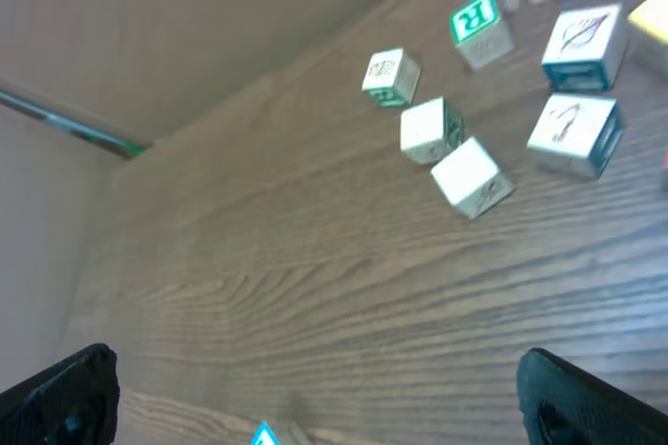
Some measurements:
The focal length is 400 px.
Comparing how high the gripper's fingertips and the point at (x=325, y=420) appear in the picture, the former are higher.
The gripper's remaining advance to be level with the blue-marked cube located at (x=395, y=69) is 24 centimeters.
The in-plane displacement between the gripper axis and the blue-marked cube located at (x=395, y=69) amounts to 5 centimeters to the right and 5 centimeters up.
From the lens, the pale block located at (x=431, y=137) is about 25 centimeters away.
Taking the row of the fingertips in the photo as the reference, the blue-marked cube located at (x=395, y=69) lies above it.
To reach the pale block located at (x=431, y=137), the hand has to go right.
